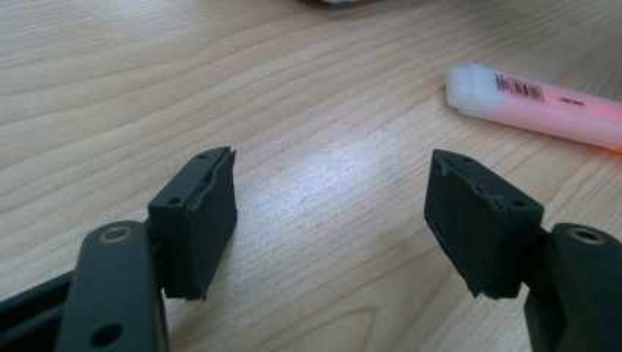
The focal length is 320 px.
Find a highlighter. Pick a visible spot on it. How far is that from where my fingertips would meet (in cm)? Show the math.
Where the fingertips would meet: pixel (339, 181), depth ≈ 11.2 cm
Highlighter: pixel (544, 107), depth ≈ 14.0 cm
Forward = object depth - fingertip depth = 14.0 - 11.2 = 2.8 cm
Right of the fingertips ≈ 9.4 cm
Down from the fingertips ≈ -3.2 cm
Straight-line distance = √(forward² + right² + down²) = √(2.8² + 9.4² + (-3.2)²) = 10.3 cm
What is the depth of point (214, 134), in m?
0.119
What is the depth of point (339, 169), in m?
0.122
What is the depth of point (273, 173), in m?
0.116
